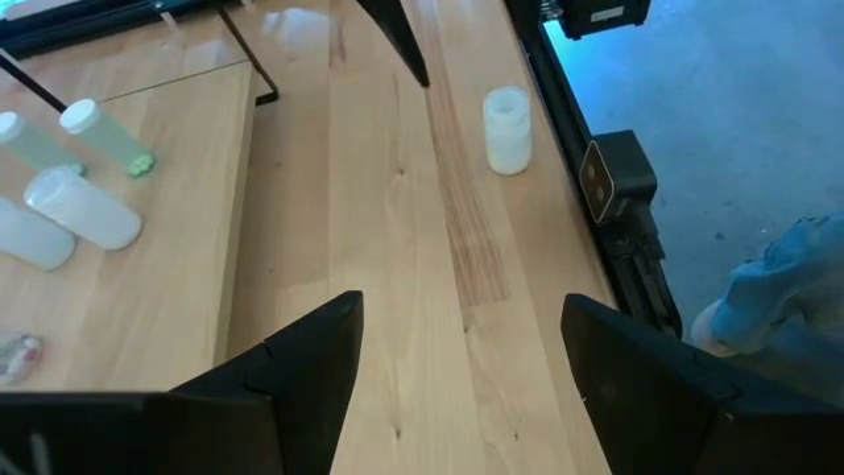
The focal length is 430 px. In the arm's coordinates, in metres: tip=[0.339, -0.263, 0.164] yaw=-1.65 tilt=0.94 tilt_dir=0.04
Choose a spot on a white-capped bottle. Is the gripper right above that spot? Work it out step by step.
White-capped bottle: at (36, 242)
Going straight down, the gripper lands at: (492, 430)
Error right in the picture ≈ -0.308 m
Error up in the picture ≈ 0.120 m
Picture right, in the arm's axes = (cos(yaw), sin(yaw)) = (cos(-1.65), sin(-1.65)) = (-0.079, -0.997)
Picture up, in the arm's axes = (-sin(yaw), cos(yaw)) = (0.997, -0.079)
Move = error right · picture right + error up · picture up = -0.308 · (-0.079, -0.997) + 0.120 · (0.997, -0.079) = (0.144, 0.298) m
Target = tip + move = (0.339, -0.263) + (0.144, 0.298) = (0.483, 0.035) m
Length of the move = √(0.144² + 0.298²) = 0.331 m
Lined up (within 0.02 m)? 0.331 ≥ 0.02, so no
